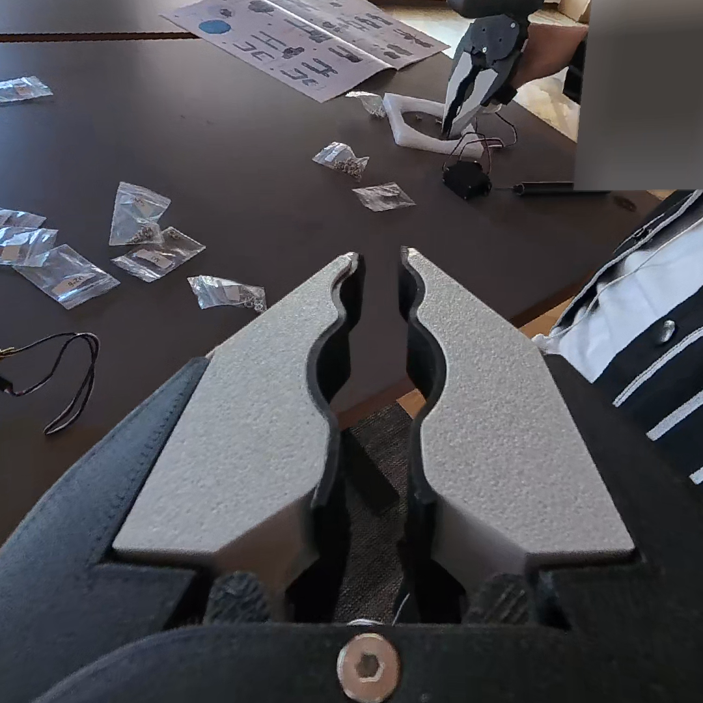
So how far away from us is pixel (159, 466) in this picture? approx. 79 millimetres
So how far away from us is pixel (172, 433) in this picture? approx. 84 millimetres
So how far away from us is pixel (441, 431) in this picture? approx. 81 millimetres
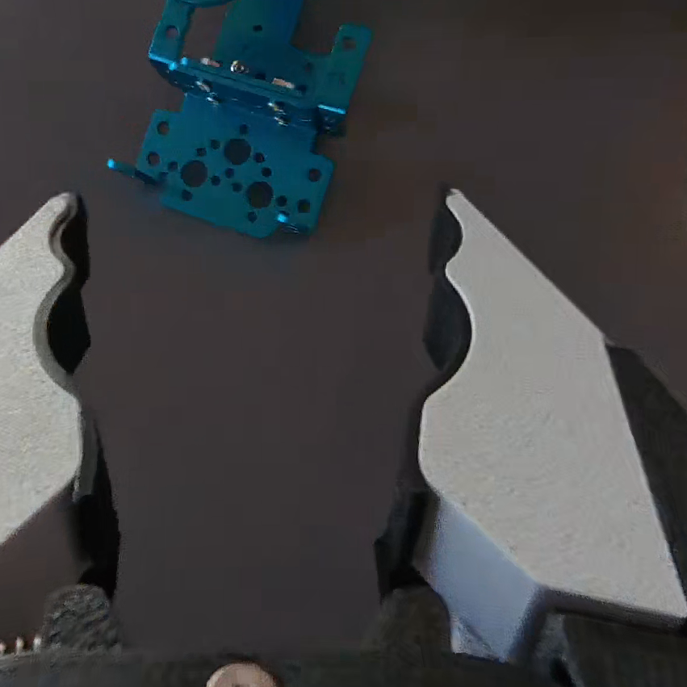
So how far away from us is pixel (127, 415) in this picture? approx. 174 millimetres
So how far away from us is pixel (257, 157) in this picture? approx. 189 millimetres
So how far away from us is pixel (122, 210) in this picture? approx. 189 millimetres
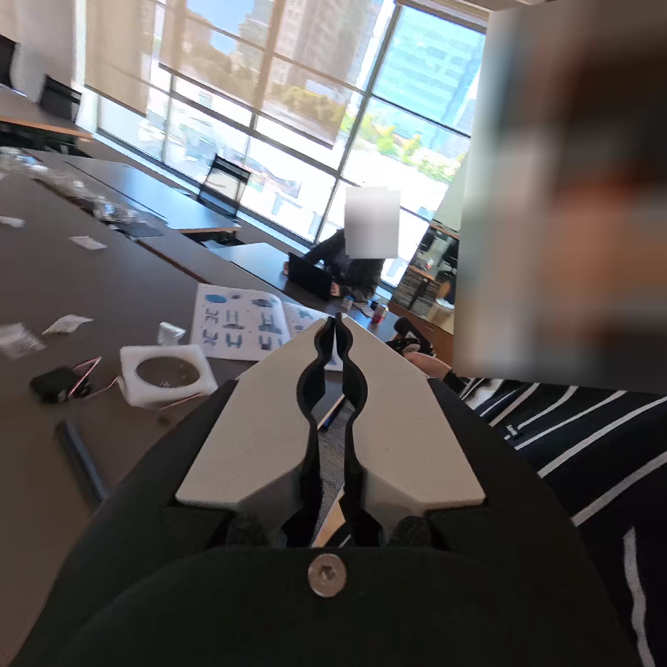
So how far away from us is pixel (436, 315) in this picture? approx. 3106 millimetres
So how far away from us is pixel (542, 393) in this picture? approx. 321 millimetres
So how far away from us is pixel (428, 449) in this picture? approx. 73 millimetres
